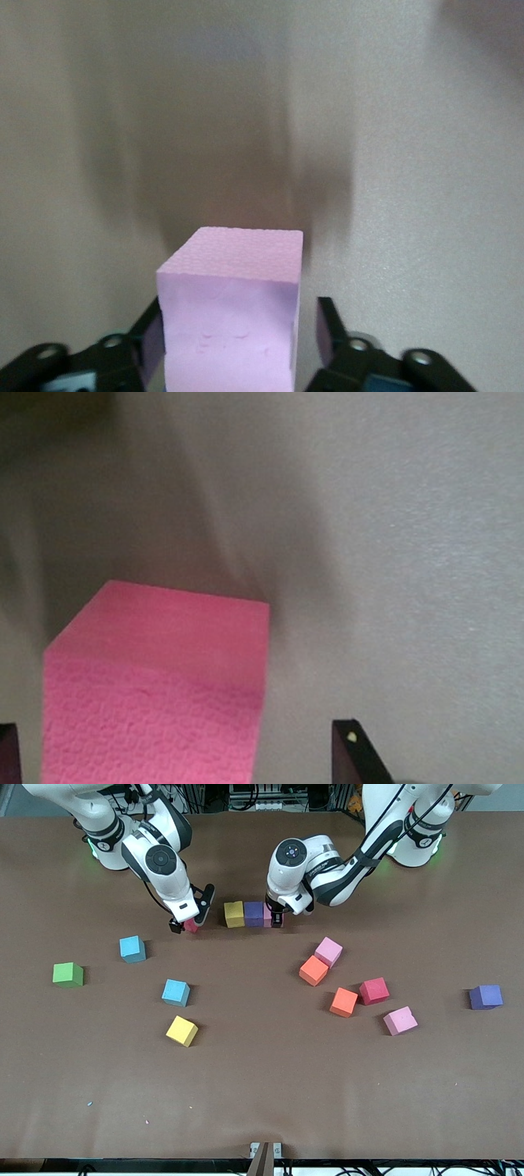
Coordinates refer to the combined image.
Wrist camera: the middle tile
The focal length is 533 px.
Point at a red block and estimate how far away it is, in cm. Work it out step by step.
Pixel: (155, 718)
Endpoints: (42, 705), (258, 736)
Span in pixels = sqrt((258 - 42)**2 + (736 - 705)**2) = 218 px
Real span ~ 5.8 cm
Depth = focal length * real span / span in pixels = 533 * 5.8 / 218 = 14.2 cm
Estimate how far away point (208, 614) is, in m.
0.174
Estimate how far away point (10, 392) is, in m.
0.183
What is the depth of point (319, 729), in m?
0.197
